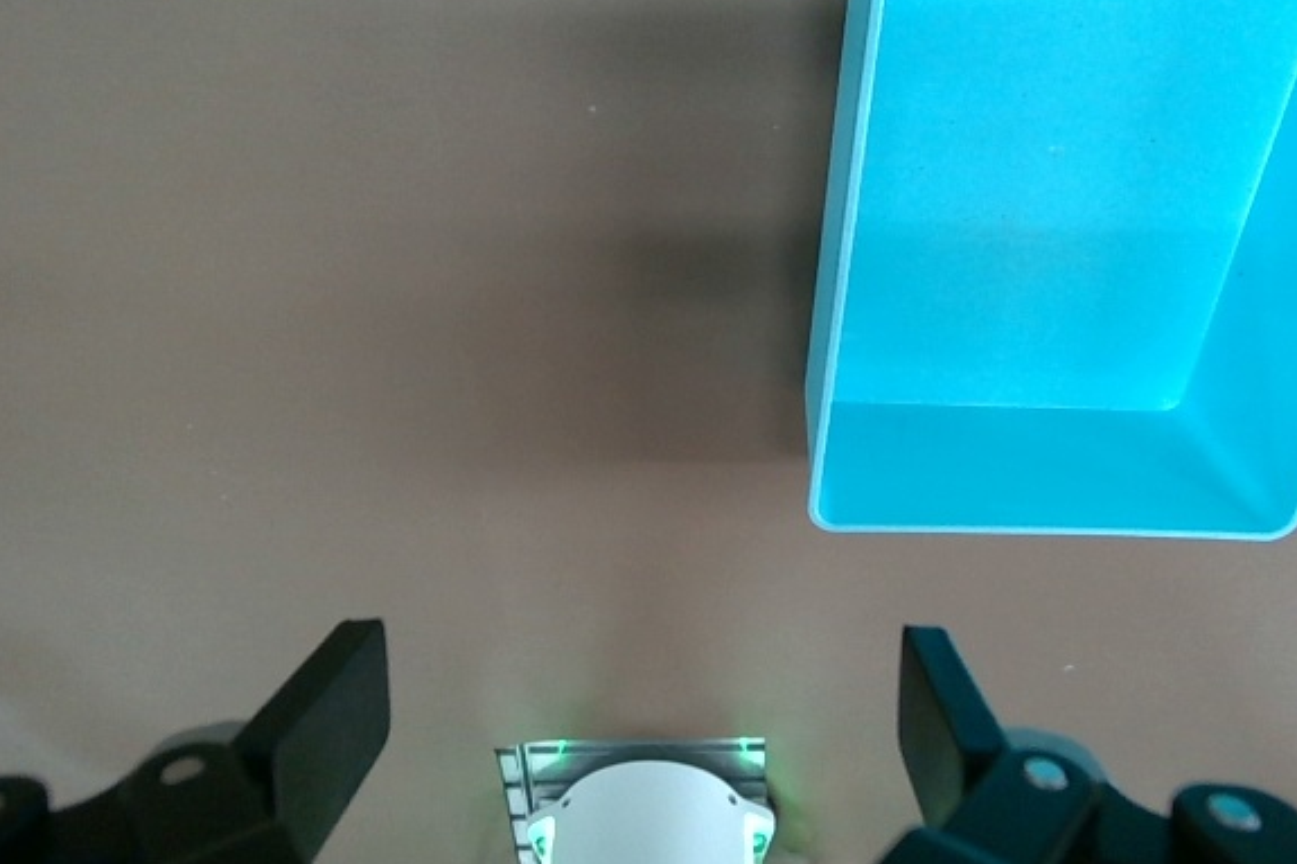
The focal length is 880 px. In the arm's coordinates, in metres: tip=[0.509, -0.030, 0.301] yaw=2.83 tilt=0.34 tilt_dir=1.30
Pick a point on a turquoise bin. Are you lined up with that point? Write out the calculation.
Turquoise bin: at (1126, 201)
Spot straight below the gripper: (671, 184)
Gap right in the picture ~ 0.232 m
Gap up in the picture ~ -0.012 m
Picture right, in the arm's axes = (cos(yaw), sin(yaw)) = (cos(2.83), sin(2.83)) = (-0.952, 0.307)
Picture up, in the arm's axes = (-sin(yaw), cos(yaw)) = (-0.307, -0.952)
Move = gap right * picture right + gap up * picture up = 0.232 * (-0.952, 0.307) + (-0.012) * (-0.307, -0.952) = (-0.217, 0.083) m
Target = tip + move = (0.509, -0.030) + (-0.217, 0.083) = (0.292, 0.053) m
Length of the move = sqrt((-0.217)**2 + 0.083**2) = 0.232 m
Lined up (within 0.02 m)? 0.232 >= 0.02, so no
